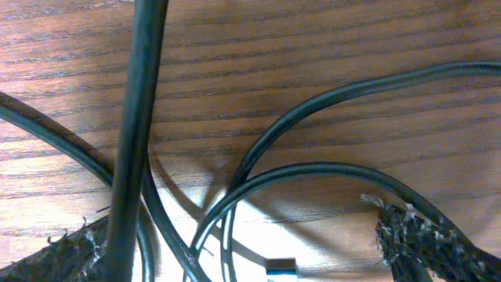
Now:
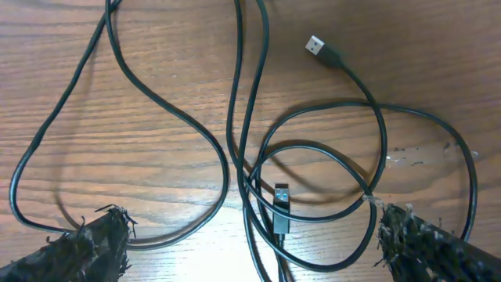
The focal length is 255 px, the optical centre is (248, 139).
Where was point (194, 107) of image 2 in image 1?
[38, 86]
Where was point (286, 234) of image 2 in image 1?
out of view
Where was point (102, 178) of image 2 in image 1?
out of view
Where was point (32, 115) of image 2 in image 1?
out of view
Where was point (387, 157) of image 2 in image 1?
out of view
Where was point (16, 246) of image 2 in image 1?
out of view
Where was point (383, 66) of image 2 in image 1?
out of view
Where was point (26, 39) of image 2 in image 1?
out of view
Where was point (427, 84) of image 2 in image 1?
out of view
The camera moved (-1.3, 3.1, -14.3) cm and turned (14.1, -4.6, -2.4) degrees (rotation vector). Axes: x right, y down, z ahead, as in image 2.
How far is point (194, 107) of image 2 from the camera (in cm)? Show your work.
In image 1: (38, 86)
Lens distortion: small
Corrected for the turn = (38, 86) rotated by (-14.1, 4.6, 2.4) degrees = (75, 143)
Disparity in x = 75 − 194 = -119 px
Pixels from centre = 75 − 248 = -173 px
Depth = (focal length × move right − pixels from centre × move ahead) / disparity = (255 × (-1.3) − (-173) × (-14.3)) / (-119) = (-331.5 − 2473.9) / (-119) = -2805.4 / (-119) = 23.6 cm
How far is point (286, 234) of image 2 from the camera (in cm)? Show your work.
In image 1: out of view, so can't triangulate
Depth by eye ≈ 22.8 cm
